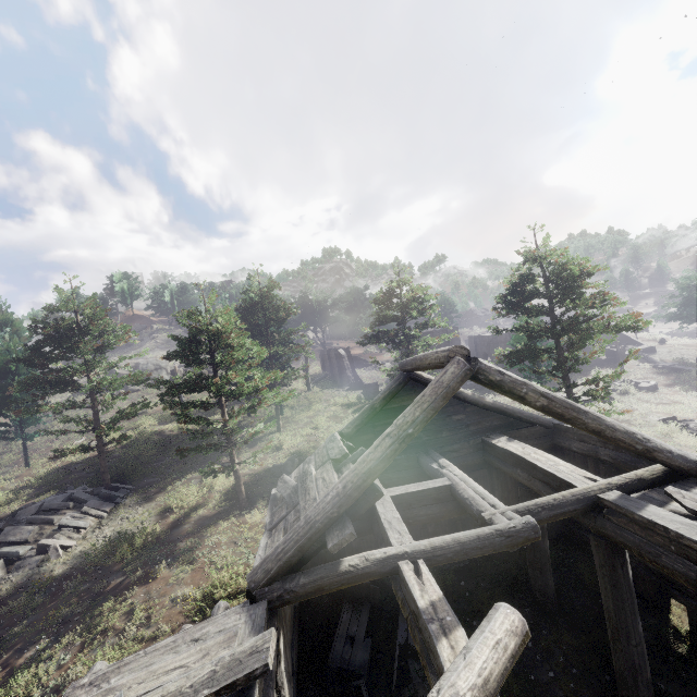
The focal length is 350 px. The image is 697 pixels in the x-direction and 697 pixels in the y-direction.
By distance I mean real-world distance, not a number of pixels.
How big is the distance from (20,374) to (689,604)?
32.9m

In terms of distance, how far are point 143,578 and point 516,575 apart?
12.0 metres

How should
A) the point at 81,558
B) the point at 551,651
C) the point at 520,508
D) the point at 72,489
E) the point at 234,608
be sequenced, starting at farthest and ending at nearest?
1. the point at 72,489
2. the point at 81,558
3. the point at 551,651
4. the point at 520,508
5. the point at 234,608

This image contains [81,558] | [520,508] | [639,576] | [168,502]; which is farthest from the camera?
[168,502]

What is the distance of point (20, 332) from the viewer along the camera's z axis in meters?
31.1

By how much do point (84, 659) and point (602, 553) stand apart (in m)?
12.9

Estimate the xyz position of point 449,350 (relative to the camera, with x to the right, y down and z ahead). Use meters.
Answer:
(1.86, 0.03, 6.45)

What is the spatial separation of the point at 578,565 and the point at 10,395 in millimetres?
31060

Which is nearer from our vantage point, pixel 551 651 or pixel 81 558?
pixel 551 651

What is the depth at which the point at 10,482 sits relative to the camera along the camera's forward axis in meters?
21.8

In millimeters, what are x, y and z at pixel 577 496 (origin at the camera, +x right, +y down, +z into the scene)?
(4389, 2825, 6672)

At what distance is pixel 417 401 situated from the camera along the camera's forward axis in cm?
611

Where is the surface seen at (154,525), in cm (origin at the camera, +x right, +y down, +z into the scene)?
(-844, 768, 1513)

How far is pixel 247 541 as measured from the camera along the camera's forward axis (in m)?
13.3

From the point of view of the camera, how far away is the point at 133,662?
4938 mm

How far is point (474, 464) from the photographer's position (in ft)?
35.8

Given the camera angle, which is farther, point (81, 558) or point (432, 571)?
point (81, 558)

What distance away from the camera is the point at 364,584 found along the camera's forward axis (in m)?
9.75

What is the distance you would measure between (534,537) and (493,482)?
553cm

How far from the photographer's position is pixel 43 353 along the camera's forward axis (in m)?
18.1

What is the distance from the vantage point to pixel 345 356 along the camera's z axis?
133 ft

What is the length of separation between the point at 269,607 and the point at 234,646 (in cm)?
96

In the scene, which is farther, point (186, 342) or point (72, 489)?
point (72, 489)
